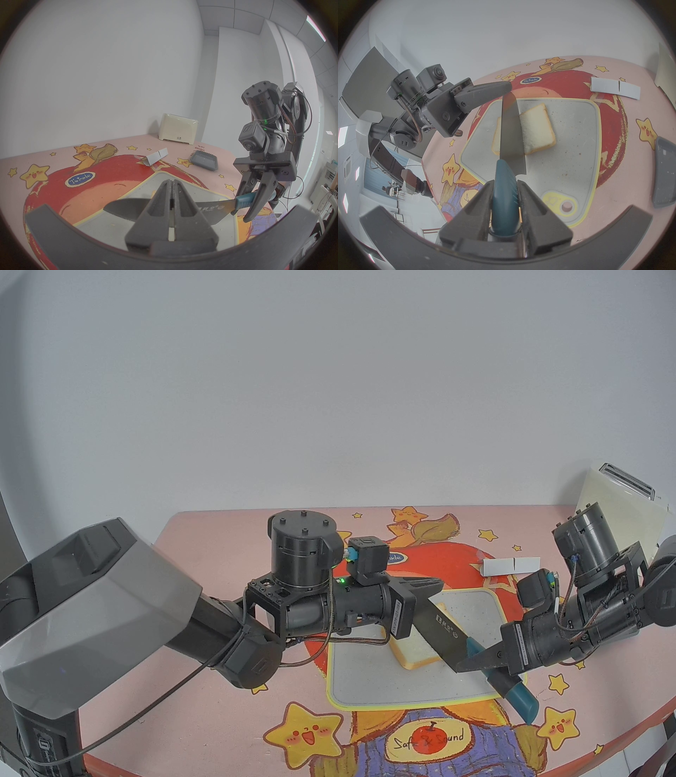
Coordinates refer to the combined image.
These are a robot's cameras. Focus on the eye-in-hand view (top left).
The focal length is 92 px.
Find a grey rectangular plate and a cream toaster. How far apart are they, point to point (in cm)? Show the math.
Grey rectangular plate: pixel (204, 159), depth ~ 36.7 cm
Cream toaster: pixel (177, 128), depth ~ 53.6 cm
Offset across the image ~ 17.2 cm
Depth offset = 53.6 - 36.7 = 16.9 cm
Distance = sqrt(offset across the image**2 + depth offset**2) = sqrt(17.2**2 + 16.9**2) = 24.1 cm
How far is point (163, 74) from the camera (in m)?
0.56
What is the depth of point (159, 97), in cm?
59.9
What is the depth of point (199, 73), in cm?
135.9
